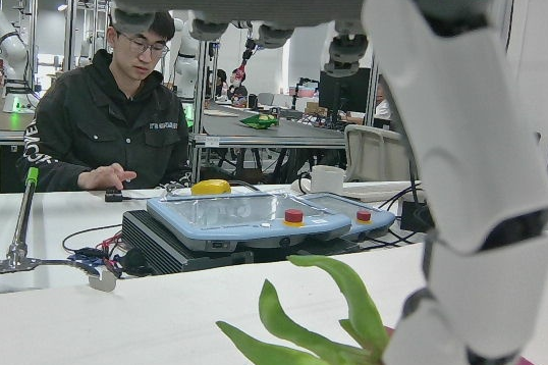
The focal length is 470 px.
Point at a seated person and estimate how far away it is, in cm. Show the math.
Location: (115, 124)
Endpoints: (34, 115), (177, 97)
Span in the image = sqrt((177 - 34)^2 + (115 - 97)^2) = 144 px
Actual span: about 46.4 cm
Depth = focal length * actual span / span in the image = 470 * 46.4 / 144 = 151.4 cm
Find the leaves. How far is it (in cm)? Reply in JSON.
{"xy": [309, 337], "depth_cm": 24.6}
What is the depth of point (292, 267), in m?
0.61
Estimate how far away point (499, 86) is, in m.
0.08
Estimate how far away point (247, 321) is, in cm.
46.5
